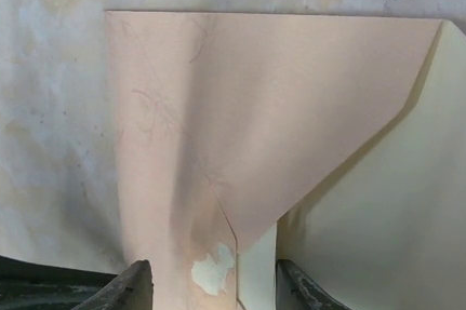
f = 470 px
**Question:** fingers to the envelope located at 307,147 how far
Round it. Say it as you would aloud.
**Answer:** Five centimetres.

